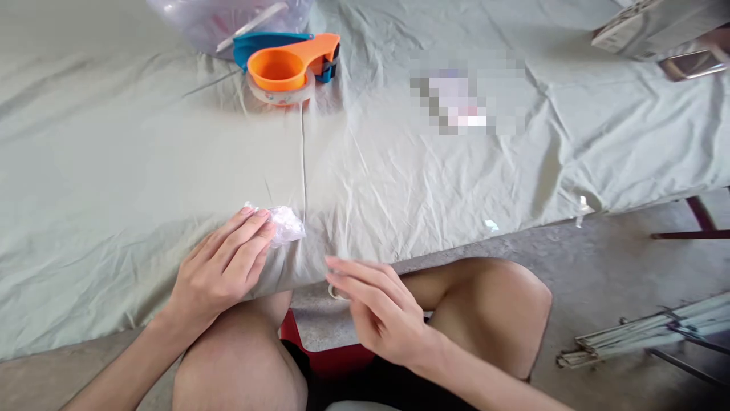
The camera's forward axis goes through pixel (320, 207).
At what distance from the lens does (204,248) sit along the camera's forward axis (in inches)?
6.67

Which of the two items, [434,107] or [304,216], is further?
[434,107]

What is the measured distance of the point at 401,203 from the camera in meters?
0.283

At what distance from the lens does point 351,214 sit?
269 mm

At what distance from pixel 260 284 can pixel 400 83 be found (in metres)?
0.503

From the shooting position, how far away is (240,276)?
159 millimetres

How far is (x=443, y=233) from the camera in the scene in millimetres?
281

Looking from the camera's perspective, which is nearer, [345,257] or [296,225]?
[296,225]

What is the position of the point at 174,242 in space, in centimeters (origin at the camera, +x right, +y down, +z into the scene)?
(-19.2, 6.2, 23.7)

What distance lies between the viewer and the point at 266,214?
0.201 meters

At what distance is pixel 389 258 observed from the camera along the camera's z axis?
0.858 feet

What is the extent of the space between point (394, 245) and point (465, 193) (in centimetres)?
17.1

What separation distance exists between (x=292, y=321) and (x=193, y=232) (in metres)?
0.579

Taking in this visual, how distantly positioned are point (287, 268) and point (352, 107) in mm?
357

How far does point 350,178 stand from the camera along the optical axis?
281 mm

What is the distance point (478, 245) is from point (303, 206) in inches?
38.45

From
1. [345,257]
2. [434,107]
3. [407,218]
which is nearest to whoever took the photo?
[345,257]

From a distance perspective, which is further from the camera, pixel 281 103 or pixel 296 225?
pixel 281 103

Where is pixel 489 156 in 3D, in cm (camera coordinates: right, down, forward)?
(30.2, -11.8, 31.9)

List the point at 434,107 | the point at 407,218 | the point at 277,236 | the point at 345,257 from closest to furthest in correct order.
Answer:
the point at 277,236 → the point at 345,257 → the point at 407,218 → the point at 434,107

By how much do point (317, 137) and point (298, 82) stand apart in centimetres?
9.6

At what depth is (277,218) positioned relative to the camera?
0.202 metres

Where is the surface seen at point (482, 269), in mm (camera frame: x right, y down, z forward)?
(295, 151, 326)
